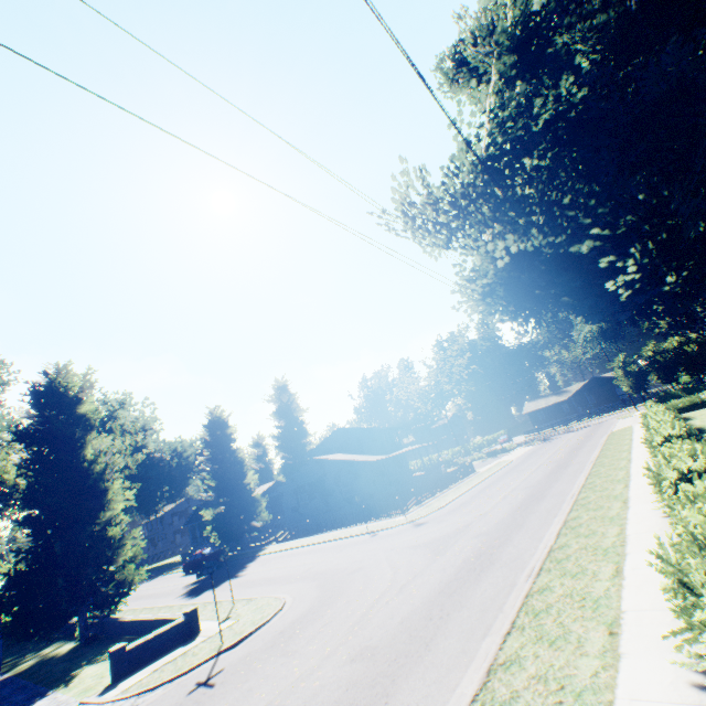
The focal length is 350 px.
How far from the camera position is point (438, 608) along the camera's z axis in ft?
30.0

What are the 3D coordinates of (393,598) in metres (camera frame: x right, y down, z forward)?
(1.23, 7.50, 10.78)

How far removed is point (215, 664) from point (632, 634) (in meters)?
10.7

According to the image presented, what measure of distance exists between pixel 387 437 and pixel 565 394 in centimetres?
4869

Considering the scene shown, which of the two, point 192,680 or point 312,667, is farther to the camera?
point 192,680

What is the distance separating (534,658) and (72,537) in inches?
890

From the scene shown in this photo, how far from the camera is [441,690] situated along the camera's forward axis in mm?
6094

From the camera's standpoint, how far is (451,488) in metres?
30.7

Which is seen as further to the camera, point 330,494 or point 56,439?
point 330,494

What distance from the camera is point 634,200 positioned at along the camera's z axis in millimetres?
11656

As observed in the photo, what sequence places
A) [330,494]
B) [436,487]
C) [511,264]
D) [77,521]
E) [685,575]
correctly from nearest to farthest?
[685,575] < [511,264] < [77,521] < [436,487] < [330,494]

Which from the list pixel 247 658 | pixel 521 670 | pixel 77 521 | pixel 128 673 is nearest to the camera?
pixel 521 670

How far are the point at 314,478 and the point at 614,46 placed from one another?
3714 cm

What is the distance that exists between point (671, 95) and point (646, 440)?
49.0 ft

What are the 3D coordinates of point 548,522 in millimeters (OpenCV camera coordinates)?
(7276, 6292, 13117)

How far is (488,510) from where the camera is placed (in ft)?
59.8

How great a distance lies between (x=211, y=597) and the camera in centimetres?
1978

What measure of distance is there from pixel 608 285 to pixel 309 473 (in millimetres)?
33090

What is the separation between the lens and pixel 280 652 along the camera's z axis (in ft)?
31.8

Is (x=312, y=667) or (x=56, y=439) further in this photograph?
(x=56, y=439)

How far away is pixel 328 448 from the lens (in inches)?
1902

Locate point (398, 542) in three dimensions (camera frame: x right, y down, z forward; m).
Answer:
(2.30, 9.51, 17.75)

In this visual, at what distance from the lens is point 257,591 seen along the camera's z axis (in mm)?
17453
